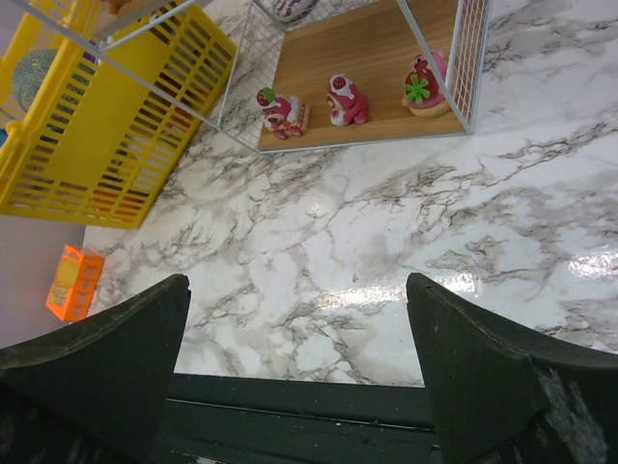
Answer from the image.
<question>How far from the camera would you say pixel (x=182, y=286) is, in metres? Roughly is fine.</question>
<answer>Approx. 0.14 m</answer>
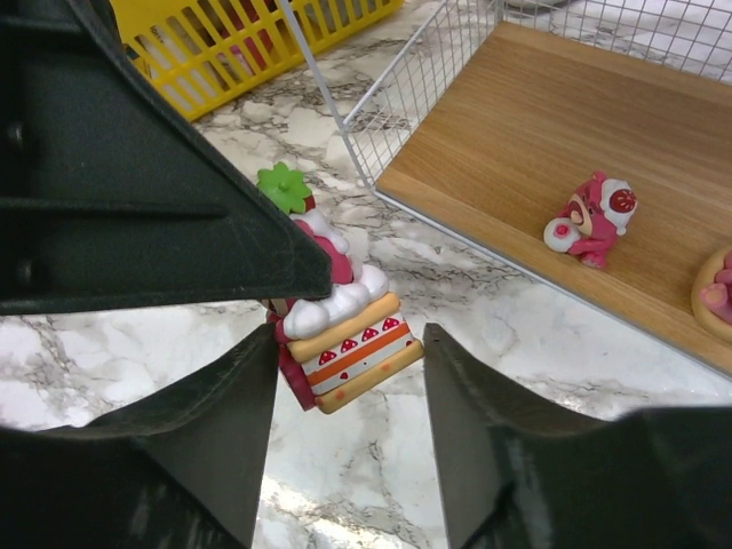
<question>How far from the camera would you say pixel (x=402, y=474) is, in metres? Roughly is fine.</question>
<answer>Approx. 0.29 m</answer>
